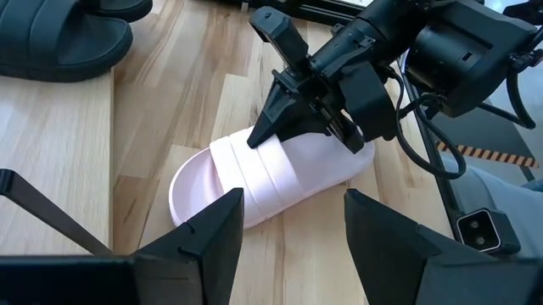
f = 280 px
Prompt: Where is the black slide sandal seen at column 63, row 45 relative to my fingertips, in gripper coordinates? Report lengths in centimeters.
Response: left: 23.3 centimeters, up: 6.6 centimeters, forward: 21.3 centimeters

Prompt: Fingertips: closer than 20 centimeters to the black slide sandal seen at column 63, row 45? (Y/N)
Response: N

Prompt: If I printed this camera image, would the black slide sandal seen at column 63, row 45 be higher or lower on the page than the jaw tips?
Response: higher

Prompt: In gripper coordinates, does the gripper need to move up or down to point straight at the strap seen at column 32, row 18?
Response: up

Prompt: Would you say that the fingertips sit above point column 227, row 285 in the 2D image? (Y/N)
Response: Y

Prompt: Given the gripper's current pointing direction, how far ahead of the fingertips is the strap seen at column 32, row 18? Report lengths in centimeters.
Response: 21.1 centimeters

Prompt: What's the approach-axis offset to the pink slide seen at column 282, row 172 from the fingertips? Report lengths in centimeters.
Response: 14.9 centimeters

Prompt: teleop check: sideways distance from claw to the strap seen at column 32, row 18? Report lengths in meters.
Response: left: 0.256 meters

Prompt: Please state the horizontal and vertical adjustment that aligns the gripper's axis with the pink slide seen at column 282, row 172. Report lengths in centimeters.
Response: left: 0.2 centimeters, down: 5.2 centimeters

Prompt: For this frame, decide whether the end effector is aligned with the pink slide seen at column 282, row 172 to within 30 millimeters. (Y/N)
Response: N

